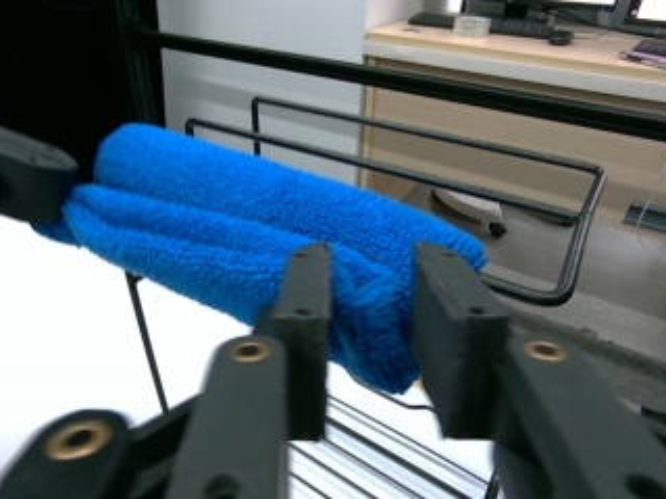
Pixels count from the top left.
Which one's nearer, the point at 496,75 or the point at 481,317? the point at 481,317
how far is the point at 313,40 from the point at 664,398 in real life
I need it in millimeters. 1420 millimetres
ok so the point at 664,398 and the point at 313,40, which one is further away from the camera in this shot the point at 313,40
How far from the camera would you say the point at 585,34 is? I need it in millimeters. 1369 millimetres
What's the distance to the point at 438,48 from the camera position? I need it in millimeters. 1240 millimetres
